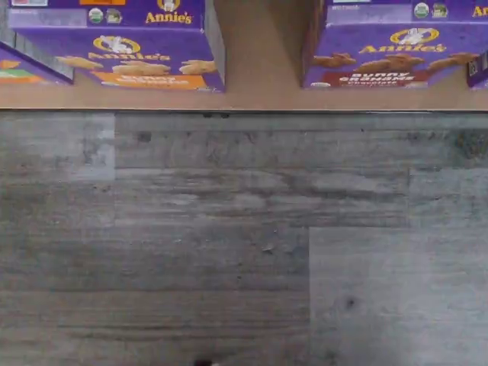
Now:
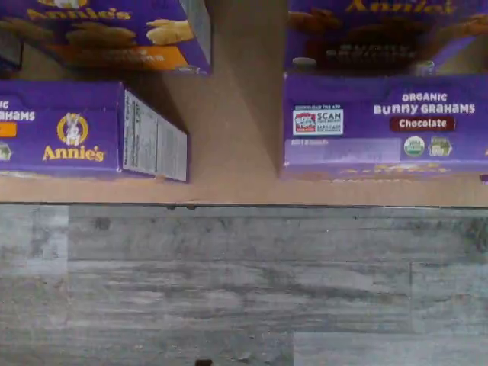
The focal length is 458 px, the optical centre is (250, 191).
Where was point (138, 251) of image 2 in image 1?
[176, 160]
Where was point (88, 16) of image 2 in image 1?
out of view
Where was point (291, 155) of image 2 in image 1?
[332, 18]
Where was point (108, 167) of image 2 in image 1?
[194, 28]
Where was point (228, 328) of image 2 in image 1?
[253, 224]
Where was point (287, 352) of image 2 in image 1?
[304, 244]
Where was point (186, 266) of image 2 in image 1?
[217, 173]
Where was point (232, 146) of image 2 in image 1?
[262, 59]
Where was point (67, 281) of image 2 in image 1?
[114, 186]
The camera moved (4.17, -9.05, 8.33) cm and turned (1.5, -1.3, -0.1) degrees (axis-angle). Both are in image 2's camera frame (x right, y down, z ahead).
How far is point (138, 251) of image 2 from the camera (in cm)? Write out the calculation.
Same point in image 1: (176, 160)
Lens distortion: small
Without the rotation = (176, 160) rotated by (-1.5, 1.3, 0.1) degrees = (187, 172)
Parallax in y = 172 − 251 = -79 px
Pixels from centre = 172 − 191 = -19 px
Depth = (focal length × move down − pixels from centre × move ahead) / parallax = (458 × (-9.05) − (-19) × 8.33) / (-79) = (-4144.9 − (-158.27)) / (-79) = -3986.63 / (-79) = 50.5 cm
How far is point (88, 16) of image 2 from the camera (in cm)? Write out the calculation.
Same point in image 1: out of view, so can't triangulate
Estimated depth ≈ 30.0 cm
